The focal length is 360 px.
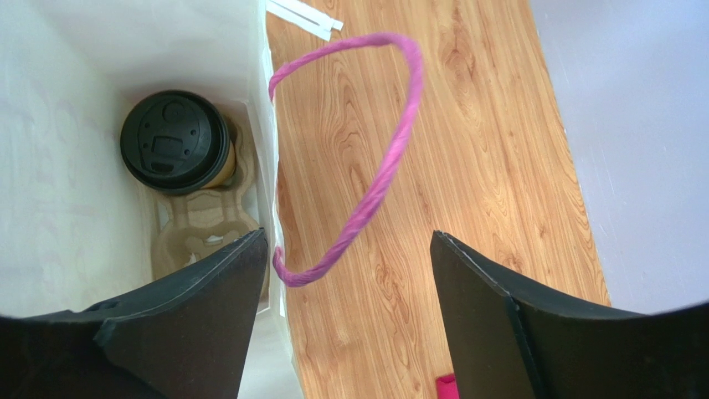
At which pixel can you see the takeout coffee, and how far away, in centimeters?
(175, 143), 29.3 centimeters

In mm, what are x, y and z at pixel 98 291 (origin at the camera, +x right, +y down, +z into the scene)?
(-182, 68, 256)

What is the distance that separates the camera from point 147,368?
65 mm

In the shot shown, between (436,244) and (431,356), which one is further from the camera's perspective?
(431,356)

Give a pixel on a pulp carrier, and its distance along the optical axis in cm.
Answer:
[207,224], 35.0 cm

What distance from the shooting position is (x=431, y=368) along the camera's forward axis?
45.4cm

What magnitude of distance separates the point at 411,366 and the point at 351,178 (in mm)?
248

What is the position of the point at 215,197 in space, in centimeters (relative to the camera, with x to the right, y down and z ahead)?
(-13.3, -0.1, 35.2)

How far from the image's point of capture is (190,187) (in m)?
0.302

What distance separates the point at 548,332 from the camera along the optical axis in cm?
6.3

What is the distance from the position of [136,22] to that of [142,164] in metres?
0.115

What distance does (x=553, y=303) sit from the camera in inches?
2.92

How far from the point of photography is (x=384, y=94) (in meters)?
0.472

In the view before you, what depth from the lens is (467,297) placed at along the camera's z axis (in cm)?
10.6

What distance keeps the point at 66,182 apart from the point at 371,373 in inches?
14.50

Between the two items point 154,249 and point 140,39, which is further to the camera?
point 154,249

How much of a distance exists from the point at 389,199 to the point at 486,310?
371 millimetres

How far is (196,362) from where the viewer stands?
8.5 centimetres

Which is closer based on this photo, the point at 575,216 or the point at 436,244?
the point at 436,244
